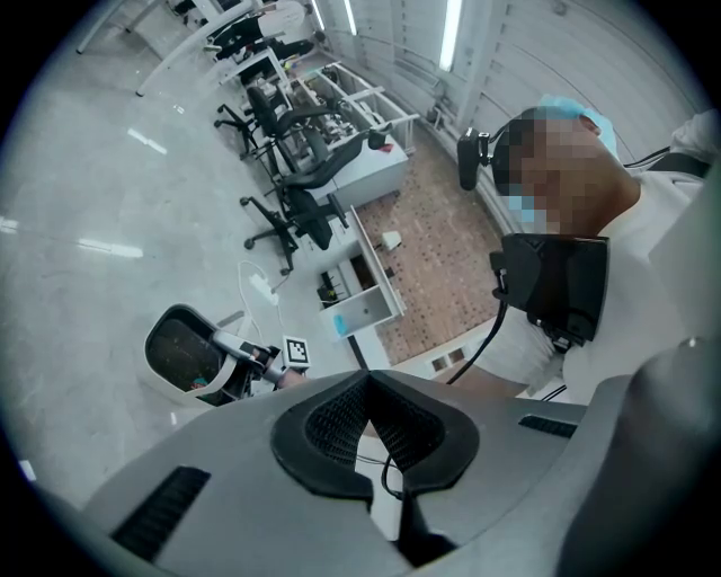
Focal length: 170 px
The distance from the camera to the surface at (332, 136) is 1.656 meters.
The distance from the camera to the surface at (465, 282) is 1.929 meters.
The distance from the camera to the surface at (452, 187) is 2.030 meters.
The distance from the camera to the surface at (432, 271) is 2.015 meters.
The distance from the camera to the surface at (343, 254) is 1.827 meters.
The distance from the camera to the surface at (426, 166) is 2.115 meters.
